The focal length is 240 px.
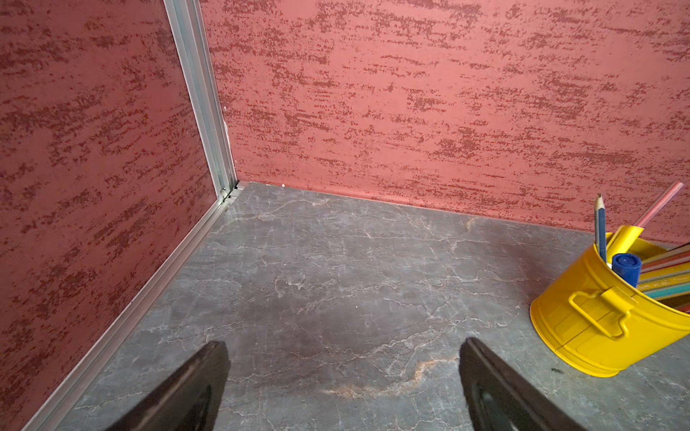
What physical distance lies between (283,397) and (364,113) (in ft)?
1.223

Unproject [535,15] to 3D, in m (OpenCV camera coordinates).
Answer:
(0.244, -0.235, 0.306)

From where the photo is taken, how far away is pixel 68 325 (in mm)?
255

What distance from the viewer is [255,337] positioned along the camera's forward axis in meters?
0.262

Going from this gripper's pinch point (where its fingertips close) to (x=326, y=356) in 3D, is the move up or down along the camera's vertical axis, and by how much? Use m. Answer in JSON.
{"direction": "down", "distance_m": 0.089}

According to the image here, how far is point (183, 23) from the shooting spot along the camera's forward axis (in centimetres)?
33.6

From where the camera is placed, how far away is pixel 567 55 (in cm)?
32.5

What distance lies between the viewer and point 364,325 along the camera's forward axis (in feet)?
0.924

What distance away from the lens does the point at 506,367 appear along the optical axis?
76 millimetres

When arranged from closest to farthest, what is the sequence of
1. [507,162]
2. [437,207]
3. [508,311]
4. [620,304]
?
[620,304]
[508,311]
[507,162]
[437,207]

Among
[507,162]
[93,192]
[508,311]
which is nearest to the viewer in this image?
[93,192]

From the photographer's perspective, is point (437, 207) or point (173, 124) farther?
point (437, 207)

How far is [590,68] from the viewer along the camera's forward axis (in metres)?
0.330

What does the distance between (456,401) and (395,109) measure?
1.197ft

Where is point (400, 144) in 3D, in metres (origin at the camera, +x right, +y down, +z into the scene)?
(0.102, -0.113, 0.425)

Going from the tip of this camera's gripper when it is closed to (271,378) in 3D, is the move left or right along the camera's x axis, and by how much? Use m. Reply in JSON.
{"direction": "left", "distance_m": 0.069}

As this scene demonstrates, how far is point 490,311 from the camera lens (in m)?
0.306

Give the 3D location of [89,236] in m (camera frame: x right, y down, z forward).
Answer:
(-0.277, 0.023, 0.265)

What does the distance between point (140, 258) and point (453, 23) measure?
51.9 cm

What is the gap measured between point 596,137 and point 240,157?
0.610 meters

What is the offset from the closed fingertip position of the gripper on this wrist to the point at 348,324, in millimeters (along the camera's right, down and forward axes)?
(6, 69, 185)

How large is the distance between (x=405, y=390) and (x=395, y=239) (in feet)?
0.658

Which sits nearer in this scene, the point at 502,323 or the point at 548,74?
the point at 502,323

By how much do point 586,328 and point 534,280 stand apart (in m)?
0.117

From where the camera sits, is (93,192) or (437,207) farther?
(437,207)

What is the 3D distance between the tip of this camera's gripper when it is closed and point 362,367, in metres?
0.182

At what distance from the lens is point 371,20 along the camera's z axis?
1.082 ft
